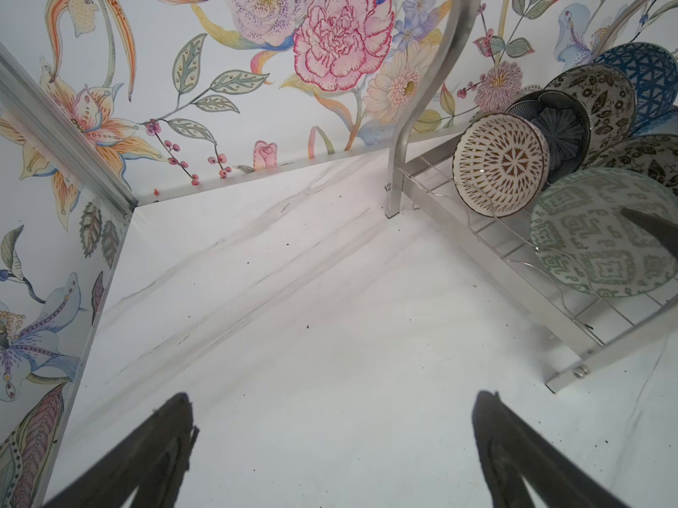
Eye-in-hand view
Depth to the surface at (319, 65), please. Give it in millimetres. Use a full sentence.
From the lens, the surface at (319, 65) is about 444 mm away.
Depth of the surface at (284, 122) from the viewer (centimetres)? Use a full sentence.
Looking through the camera, the surface at (284, 122) is about 49.8 cm away.
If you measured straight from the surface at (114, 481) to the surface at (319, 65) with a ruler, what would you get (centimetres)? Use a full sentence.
In the real scene, the surface at (114, 481) and the surface at (319, 65) are separated by 50.2 cm, point to point.
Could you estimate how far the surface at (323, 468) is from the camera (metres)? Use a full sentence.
From the viewpoint of this photo, the surface at (323, 468) is 0.272 m away.
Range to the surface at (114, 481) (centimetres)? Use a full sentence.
The camera sees the surface at (114, 481) at a depth of 6.3 cm.
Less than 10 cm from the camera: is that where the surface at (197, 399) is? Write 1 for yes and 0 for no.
0
